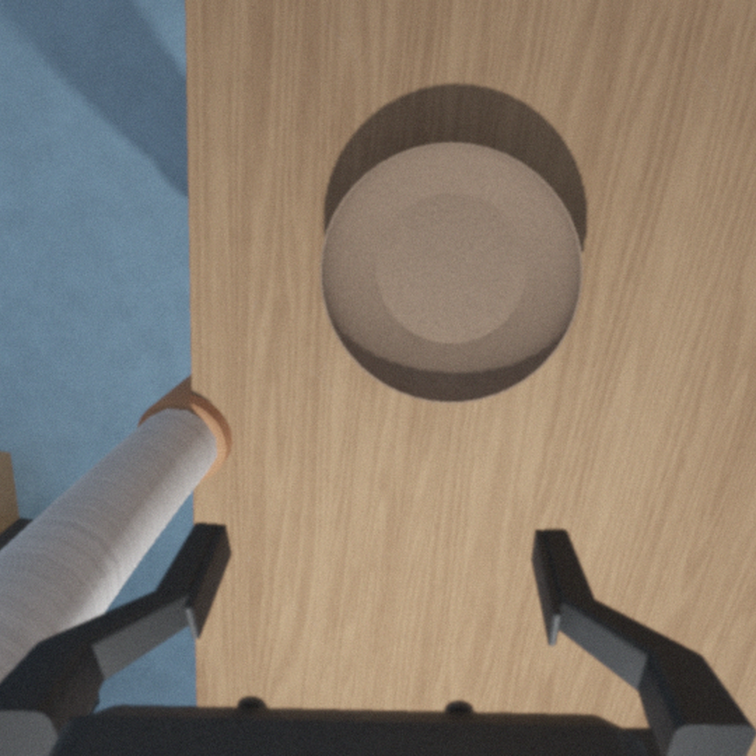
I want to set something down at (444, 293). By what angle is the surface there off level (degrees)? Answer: 0
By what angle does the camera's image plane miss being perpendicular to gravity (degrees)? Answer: 22
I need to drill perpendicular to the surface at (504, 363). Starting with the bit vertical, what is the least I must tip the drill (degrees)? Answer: 50
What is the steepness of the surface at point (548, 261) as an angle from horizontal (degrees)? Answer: 42
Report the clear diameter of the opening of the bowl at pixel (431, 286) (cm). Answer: 20
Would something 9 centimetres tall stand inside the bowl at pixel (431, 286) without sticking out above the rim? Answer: no
